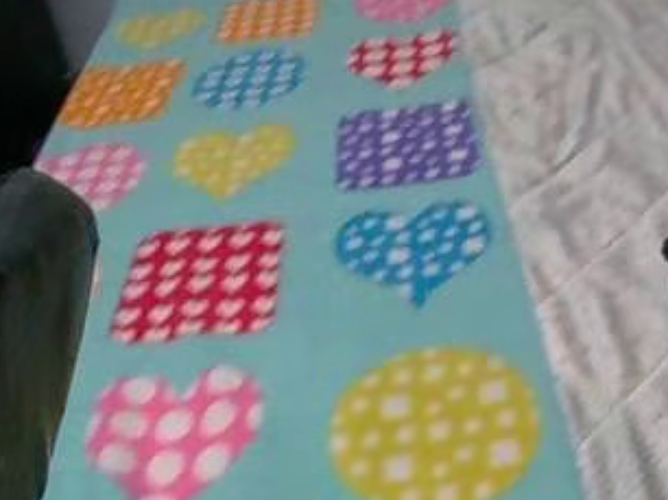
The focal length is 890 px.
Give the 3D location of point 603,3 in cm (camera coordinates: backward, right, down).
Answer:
(-104.5, 32.2, -29.5)

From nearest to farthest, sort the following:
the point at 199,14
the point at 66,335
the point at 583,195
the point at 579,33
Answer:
the point at 66,335 < the point at 583,195 < the point at 579,33 < the point at 199,14

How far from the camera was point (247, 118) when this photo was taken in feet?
3.10

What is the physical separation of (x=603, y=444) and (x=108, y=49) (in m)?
0.83

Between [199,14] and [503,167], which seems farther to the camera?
[199,14]

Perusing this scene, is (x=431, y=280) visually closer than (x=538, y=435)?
No

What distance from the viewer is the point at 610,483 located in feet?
1.75

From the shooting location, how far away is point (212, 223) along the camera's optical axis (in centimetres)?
81.0

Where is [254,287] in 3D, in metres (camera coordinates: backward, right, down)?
(-0.729, -0.065, 0.030)

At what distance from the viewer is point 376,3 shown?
44.83 inches

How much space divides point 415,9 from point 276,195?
0.41 metres

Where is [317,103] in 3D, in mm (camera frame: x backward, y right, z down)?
(-949, -17, -158)

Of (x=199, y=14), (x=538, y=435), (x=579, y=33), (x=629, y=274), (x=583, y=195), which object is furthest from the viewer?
(x=199, y=14)

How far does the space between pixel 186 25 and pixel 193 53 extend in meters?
0.10

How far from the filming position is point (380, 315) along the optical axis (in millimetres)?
679

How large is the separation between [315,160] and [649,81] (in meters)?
0.34

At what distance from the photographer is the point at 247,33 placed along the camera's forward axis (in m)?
1.11

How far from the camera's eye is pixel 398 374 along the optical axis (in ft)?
2.06

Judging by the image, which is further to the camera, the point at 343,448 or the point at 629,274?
the point at 629,274

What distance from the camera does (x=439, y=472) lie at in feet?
1.83

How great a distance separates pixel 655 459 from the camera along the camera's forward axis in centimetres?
53.9

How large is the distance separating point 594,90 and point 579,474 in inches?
18.59

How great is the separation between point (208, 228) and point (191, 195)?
0.200 feet
